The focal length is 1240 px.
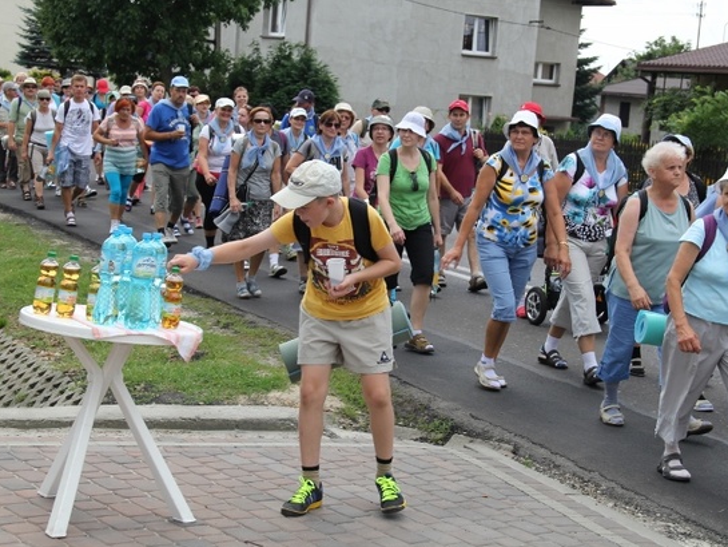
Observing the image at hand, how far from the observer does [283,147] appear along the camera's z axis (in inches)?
515

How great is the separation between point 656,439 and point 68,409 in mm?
3757

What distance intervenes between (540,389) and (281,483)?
10.8ft

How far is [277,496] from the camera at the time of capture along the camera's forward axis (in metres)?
6.25

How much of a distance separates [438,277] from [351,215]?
7052mm

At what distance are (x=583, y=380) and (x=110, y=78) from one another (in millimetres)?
35822

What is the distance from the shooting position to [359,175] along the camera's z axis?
11.0 m

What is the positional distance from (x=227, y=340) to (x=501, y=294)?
98.9 inches

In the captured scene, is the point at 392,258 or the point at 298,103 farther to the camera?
the point at 298,103

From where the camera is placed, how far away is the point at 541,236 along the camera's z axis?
10114 mm

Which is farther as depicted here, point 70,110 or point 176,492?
point 70,110

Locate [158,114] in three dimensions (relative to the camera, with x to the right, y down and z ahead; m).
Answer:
(-2.50, -1.93, 15.09)

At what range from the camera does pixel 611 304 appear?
832 cm

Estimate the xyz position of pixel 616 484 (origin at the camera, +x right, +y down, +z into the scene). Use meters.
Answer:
(1.46, 1.22, 7.14)

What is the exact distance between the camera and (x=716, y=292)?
22.5 ft

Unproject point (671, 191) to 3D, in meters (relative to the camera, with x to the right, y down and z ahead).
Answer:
(2.02, -0.54, 8.13)

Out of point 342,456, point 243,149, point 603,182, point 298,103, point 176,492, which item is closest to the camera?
point 176,492

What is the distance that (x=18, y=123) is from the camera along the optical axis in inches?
805

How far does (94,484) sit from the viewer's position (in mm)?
6147

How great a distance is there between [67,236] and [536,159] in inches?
351

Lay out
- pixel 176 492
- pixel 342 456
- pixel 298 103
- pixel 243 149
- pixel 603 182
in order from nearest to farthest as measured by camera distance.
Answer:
pixel 176 492, pixel 342 456, pixel 603 182, pixel 243 149, pixel 298 103

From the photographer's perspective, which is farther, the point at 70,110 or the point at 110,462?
the point at 70,110

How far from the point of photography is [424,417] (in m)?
8.39
